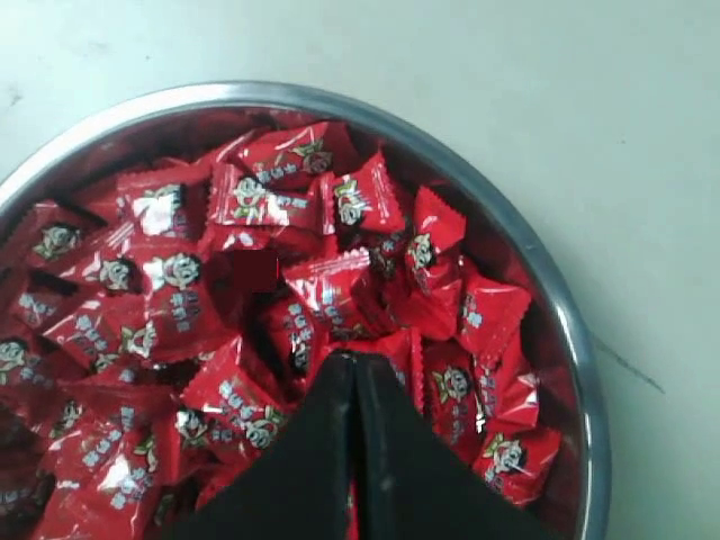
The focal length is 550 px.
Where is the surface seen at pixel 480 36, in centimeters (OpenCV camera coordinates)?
(4.7, -8.1, 21.4)

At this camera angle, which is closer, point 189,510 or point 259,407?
point 259,407

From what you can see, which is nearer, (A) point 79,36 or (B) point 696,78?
(B) point 696,78

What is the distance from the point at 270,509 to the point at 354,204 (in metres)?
0.13

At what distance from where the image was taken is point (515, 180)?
21.0 cm

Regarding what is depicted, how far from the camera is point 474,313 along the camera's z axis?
186 mm

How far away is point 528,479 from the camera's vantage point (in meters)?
0.18

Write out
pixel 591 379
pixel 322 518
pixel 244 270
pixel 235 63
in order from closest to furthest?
pixel 322 518, pixel 591 379, pixel 244 270, pixel 235 63

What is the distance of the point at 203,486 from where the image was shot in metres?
0.20

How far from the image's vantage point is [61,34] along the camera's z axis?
0.760 feet

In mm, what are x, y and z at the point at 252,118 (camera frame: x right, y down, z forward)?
(-36, -44, 191)

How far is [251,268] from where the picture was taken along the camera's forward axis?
19.3 cm

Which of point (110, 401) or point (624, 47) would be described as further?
point (624, 47)

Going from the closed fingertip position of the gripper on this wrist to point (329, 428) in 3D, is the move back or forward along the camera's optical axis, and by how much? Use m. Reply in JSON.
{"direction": "back", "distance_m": 0.035}

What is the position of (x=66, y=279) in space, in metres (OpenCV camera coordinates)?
(-0.105, 0.012, 0.202)

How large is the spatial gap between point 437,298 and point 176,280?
0.278 ft

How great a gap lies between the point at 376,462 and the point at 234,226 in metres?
0.13

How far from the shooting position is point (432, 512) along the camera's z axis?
0.06 meters

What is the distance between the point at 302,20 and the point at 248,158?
0.226 feet

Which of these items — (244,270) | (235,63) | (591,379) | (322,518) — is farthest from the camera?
(235,63)

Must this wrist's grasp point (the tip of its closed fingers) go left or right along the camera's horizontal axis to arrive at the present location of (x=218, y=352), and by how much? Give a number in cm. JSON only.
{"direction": "left", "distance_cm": 4.6}

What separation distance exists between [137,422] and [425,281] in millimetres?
105

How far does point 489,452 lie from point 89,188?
17.1 cm

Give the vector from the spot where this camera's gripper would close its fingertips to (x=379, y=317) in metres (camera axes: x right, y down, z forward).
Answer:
(0.008, -0.008, 0.068)

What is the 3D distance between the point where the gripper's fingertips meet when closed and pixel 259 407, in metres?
0.07

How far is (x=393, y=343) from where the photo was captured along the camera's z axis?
0.19 m

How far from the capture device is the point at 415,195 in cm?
19.3
